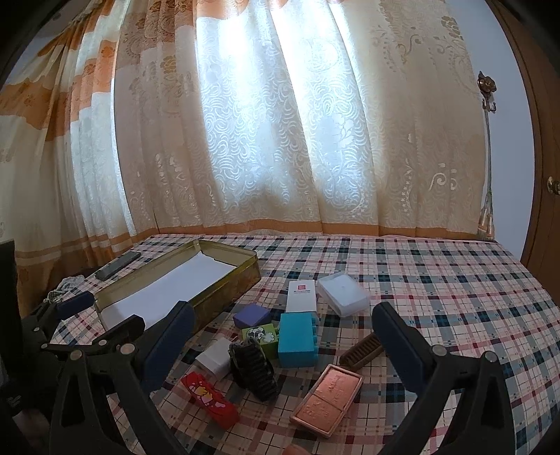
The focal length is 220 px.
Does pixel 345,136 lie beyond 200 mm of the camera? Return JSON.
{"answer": true}
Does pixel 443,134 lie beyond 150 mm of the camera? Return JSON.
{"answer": true}
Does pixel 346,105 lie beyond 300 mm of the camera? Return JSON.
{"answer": true}
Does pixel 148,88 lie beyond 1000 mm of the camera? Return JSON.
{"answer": false}
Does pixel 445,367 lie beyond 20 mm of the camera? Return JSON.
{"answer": true}
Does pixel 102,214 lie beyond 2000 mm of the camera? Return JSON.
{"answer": false}
